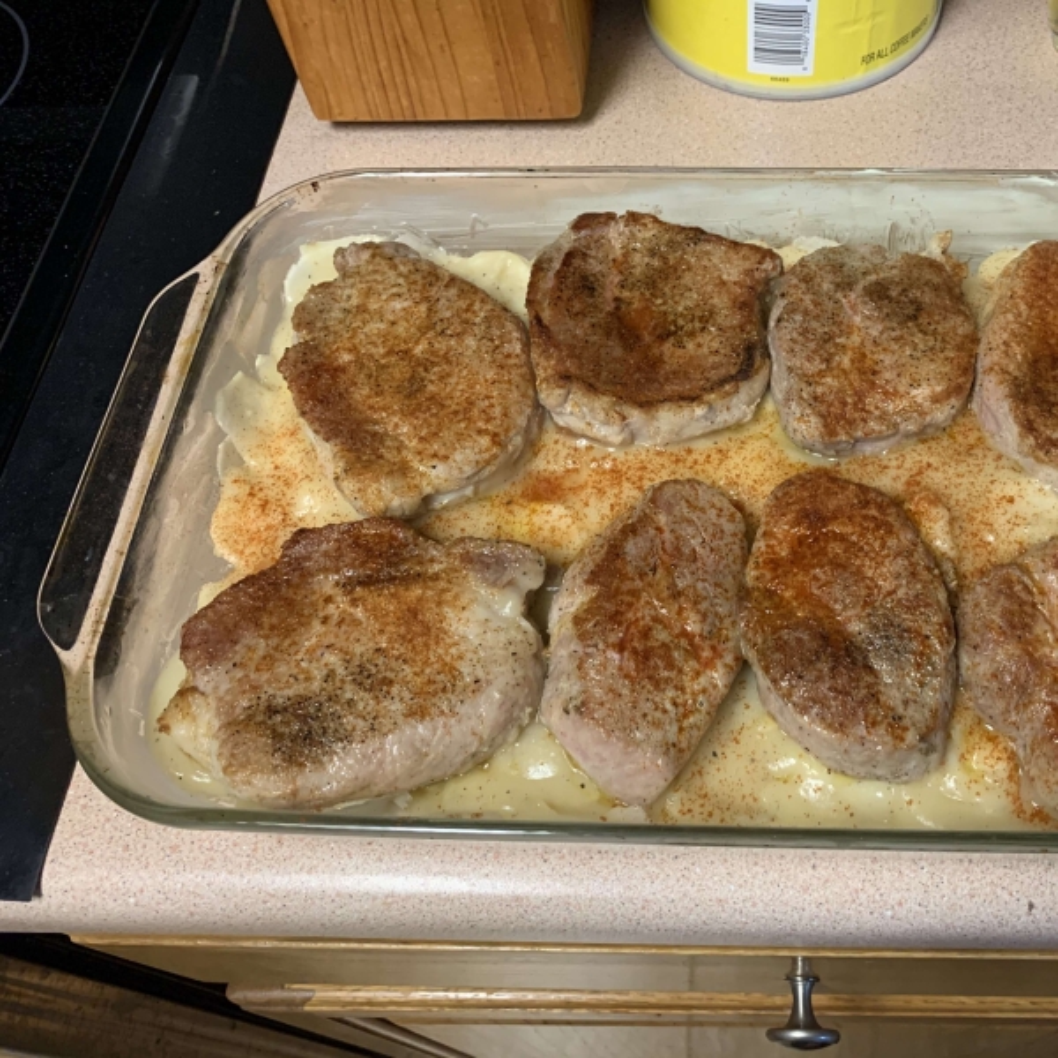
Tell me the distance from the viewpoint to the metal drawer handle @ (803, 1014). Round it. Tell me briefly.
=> It's about 48 cm away.
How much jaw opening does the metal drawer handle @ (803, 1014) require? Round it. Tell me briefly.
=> About 3 cm.
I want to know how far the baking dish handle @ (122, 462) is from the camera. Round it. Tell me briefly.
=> The baking dish handle @ (122, 462) sits about 52 cm away.
